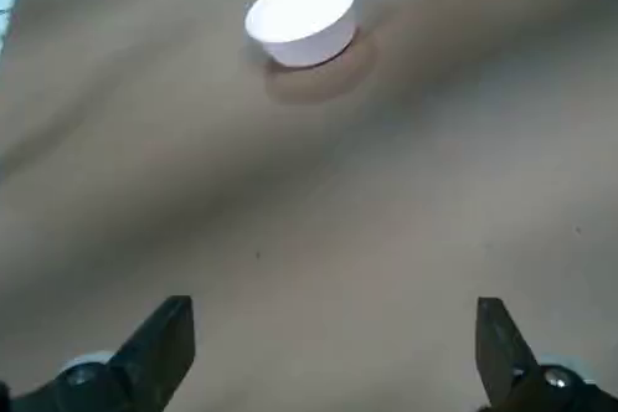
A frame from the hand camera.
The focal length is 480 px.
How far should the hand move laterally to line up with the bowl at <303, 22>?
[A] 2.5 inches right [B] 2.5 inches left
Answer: B
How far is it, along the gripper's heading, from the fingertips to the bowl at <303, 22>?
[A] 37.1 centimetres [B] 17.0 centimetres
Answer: A
